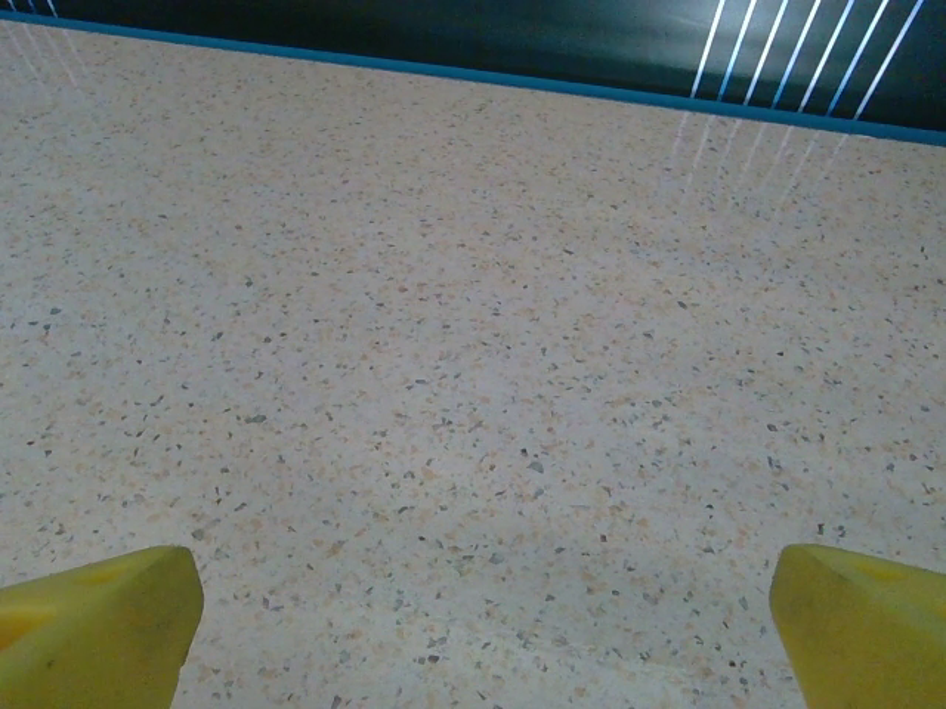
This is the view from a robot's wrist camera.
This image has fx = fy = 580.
the metal strip near column 859, row 114 left/right from fingers - 259 mm to the right.
fingertip plane to the metal strip near column 859, row 114 - 357 mm.
vertical error from the tool axis to the metal strip near column 859, row 114, wrist view - 50 mm up.
